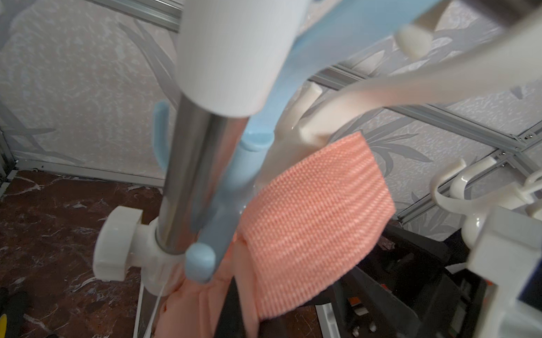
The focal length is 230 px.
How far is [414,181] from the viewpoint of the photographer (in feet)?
2.664

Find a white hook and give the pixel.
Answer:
[311, 126]

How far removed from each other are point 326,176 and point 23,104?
0.564 metres

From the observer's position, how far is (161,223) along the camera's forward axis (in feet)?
0.307

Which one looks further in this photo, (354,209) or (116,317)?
(116,317)

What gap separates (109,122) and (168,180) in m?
0.483

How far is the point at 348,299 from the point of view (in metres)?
0.203

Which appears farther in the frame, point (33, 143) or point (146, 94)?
point (33, 143)

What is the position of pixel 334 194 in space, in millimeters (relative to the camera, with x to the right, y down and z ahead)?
(20, 8, 80)

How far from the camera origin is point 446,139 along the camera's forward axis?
0.674 meters

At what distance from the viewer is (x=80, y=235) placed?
43.1 cm

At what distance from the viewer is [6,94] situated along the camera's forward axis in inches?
14.17

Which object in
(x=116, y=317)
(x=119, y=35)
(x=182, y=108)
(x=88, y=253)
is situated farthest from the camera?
(x=88, y=253)

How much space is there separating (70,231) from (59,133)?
0.187m

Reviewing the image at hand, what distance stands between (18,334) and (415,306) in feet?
1.682

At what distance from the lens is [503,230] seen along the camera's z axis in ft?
0.429

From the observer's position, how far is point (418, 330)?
0.519 ft

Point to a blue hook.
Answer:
(229, 177)

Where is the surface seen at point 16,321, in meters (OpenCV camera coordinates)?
(-0.366, 0.205, 0.317)
